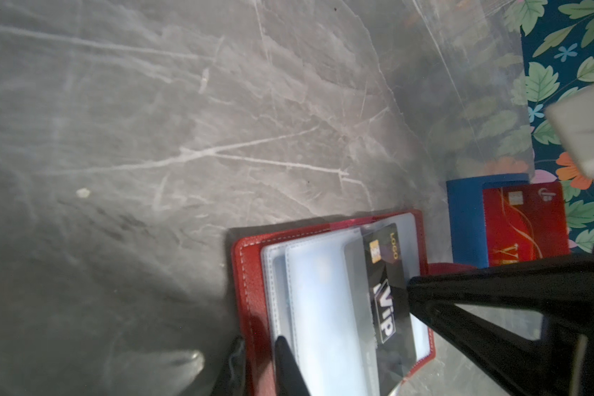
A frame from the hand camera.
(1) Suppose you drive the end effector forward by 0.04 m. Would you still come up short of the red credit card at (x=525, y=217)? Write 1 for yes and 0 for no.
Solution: 1
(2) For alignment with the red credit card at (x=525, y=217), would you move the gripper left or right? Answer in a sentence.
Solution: With respect to the fingers, the red credit card at (x=525, y=217) is located on the right.
